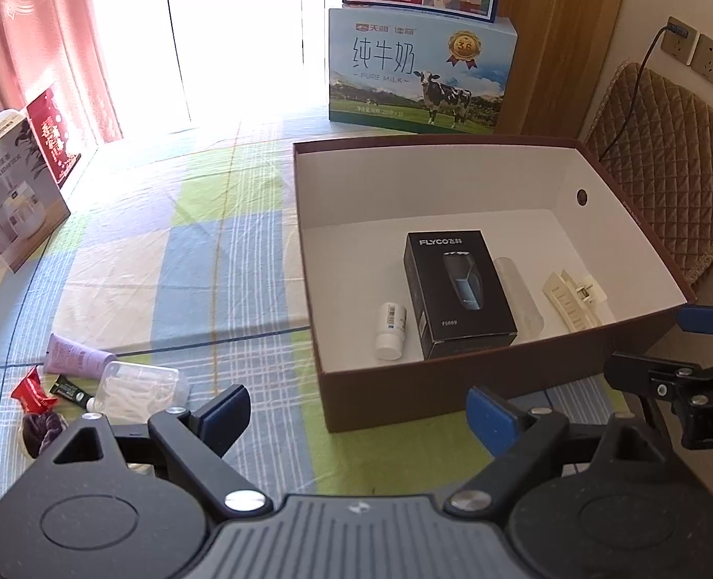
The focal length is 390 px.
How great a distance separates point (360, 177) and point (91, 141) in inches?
58.27

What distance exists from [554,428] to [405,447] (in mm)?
236

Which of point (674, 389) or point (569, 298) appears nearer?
point (674, 389)

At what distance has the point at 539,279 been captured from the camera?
1.355 ft

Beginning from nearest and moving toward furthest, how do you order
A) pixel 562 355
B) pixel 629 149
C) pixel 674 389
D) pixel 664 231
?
pixel 674 389 < pixel 562 355 < pixel 664 231 < pixel 629 149

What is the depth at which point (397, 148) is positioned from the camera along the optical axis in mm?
379

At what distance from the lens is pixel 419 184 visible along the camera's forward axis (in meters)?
0.422

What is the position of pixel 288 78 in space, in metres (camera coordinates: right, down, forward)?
(-0.307, -0.952, 1.540)

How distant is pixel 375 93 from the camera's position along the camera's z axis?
1.817 feet

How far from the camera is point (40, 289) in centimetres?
38.4

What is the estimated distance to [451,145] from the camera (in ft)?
1.259

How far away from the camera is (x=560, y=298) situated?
1.225 ft

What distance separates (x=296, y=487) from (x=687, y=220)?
774 millimetres

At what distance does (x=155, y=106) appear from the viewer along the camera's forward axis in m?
1.382

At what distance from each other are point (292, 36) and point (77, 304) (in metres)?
1.494

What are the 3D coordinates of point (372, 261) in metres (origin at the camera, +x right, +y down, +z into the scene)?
(0.018, -0.031, 0.422)

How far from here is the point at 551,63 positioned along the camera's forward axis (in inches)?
26.06

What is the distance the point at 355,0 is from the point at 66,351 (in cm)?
60.1

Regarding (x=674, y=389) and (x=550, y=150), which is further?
(x=550, y=150)

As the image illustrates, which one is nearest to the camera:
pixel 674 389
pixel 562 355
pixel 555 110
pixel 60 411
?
pixel 674 389

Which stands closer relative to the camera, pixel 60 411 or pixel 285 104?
pixel 60 411

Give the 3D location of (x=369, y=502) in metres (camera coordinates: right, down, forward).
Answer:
(0.002, 0.037, 0.060)

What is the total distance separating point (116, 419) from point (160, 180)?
1.213 ft
